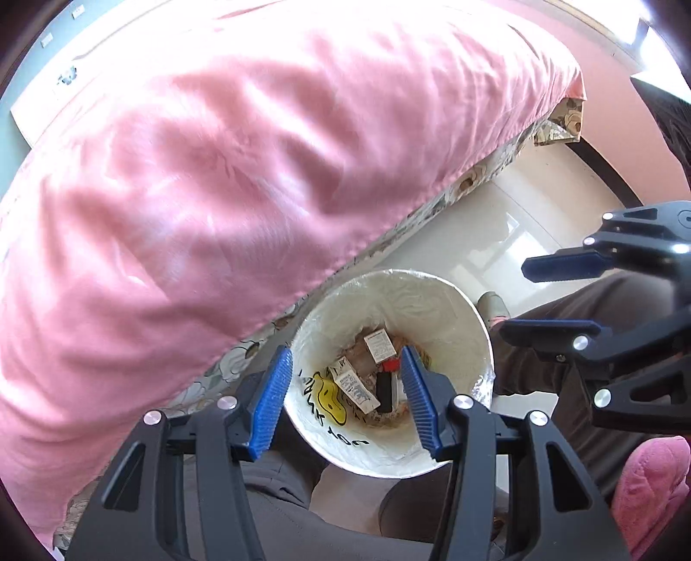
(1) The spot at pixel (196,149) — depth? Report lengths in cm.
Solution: 10.0 cm.
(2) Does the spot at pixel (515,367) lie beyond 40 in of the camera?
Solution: No.
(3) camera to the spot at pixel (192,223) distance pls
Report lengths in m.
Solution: 0.110 m.
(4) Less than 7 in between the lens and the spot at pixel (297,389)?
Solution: No.
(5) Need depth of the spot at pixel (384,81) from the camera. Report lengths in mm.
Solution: 131 mm.
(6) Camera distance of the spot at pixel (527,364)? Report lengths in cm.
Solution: 32.4 cm.
